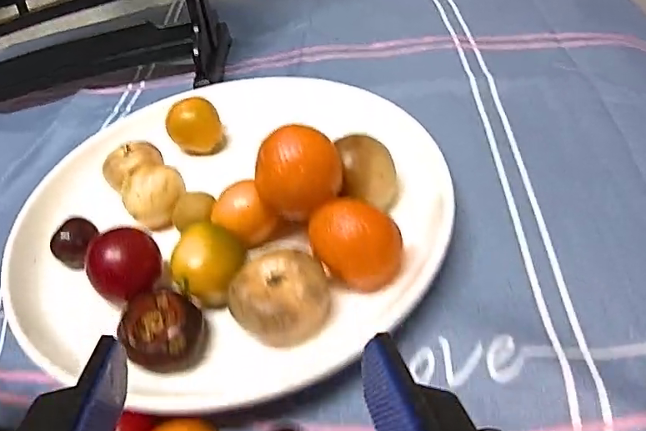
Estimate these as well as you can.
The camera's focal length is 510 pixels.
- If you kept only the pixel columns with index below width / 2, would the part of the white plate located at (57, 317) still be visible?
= yes
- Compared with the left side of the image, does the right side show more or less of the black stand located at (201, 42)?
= less
